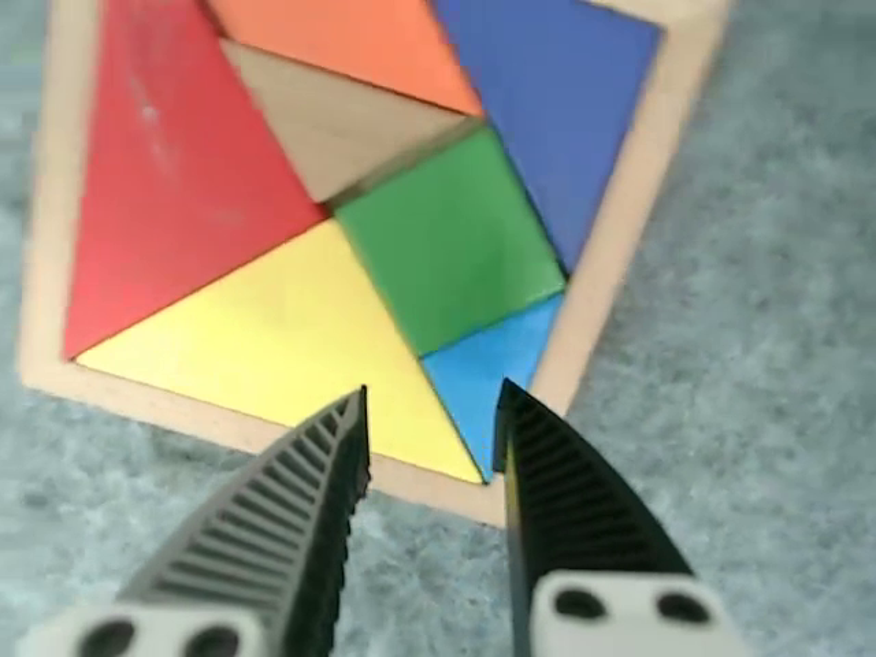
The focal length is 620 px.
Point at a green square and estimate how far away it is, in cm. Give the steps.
Position in the image: (452, 240)
Opposite edges: (377, 288), (530, 205)
Size in pixels = sqrt((530 - 377)^2 + (288 - 205)^2) = 174 px
Physical size: about 3.5 cm
Distance from the camera = focal length * physical size / size in pixels = 620 * 3.5 / 174 = 12.5 cm
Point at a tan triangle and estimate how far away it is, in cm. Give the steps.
Position in the image: (336, 129)
Opposite edges: (313, 199), (351, 80)
Size in pixels = sqrt((351 - 313)^2 + (199 - 80)^2) = 125 px
Physical size: about 2.3 cm
Distance from the camera = focal length * physical size / size in pixels = 620 * 2.3 / 125 = 11.4 cm
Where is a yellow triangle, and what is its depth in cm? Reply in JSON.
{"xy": [289, 341], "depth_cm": 13.3}
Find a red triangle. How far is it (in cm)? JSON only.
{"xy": [164, 178], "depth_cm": 12.5}
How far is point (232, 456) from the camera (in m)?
0.151
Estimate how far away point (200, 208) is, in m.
0.126
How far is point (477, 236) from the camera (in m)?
0.122
